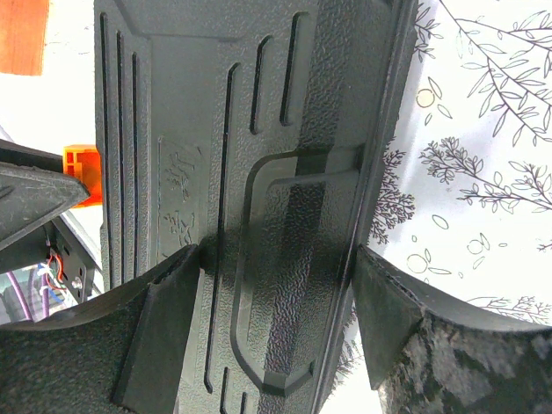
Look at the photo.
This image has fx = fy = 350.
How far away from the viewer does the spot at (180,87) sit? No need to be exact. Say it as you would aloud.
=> one hundred thirty-two millimetres
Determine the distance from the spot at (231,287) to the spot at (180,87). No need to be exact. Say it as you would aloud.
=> eighty millimetres
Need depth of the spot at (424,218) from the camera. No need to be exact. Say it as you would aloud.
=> one hundred forty-nine millimetres
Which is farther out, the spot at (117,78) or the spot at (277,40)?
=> the spot at (117,78)
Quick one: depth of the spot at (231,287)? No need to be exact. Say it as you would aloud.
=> one hundred thirty-five millimetres
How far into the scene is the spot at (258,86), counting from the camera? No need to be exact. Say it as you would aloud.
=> one hundred ten millimetres
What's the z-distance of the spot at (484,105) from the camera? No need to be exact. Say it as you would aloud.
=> one hundred twenty-eight millimetres
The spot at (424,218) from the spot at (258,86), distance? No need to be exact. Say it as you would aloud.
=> ninety-one millimetres
